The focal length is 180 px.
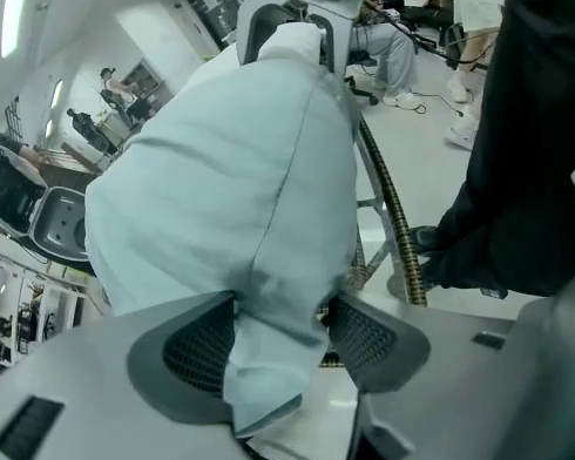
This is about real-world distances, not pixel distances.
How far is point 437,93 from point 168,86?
13.659ft

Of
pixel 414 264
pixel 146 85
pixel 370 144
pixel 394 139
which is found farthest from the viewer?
pixel 146 85

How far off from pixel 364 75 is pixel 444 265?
1.796m

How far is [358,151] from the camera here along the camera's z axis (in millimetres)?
231

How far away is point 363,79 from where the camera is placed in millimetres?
1226

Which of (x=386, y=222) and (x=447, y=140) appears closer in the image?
(x=386, y=222)

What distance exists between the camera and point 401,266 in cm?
15.2

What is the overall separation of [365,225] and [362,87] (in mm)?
1701

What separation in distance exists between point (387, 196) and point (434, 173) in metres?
0.966

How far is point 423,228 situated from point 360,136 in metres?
0.686

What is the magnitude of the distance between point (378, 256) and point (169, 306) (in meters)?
0.175

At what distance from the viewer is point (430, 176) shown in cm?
78.4

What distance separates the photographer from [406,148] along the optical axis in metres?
0.885

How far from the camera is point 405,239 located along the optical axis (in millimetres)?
155

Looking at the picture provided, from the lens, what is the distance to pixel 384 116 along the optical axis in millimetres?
1013

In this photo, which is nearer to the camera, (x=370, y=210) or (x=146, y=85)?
(x=370, y=210)

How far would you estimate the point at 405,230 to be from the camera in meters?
0.158

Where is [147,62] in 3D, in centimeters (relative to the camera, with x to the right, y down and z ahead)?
(-256.7, -288.9, 178.1)

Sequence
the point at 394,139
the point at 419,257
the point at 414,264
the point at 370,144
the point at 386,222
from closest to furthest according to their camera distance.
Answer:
the point at 414,264 < the point at 386,222 < the point at 370,144 < the point at 419,257 < the point at 394,139

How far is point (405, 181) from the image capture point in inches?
32.89

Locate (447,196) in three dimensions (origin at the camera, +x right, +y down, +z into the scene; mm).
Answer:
(827, -145, 715)

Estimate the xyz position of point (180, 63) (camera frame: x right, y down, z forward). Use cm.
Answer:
(-228.6, -337.6, 235.5)

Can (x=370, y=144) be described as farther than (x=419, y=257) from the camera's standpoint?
No
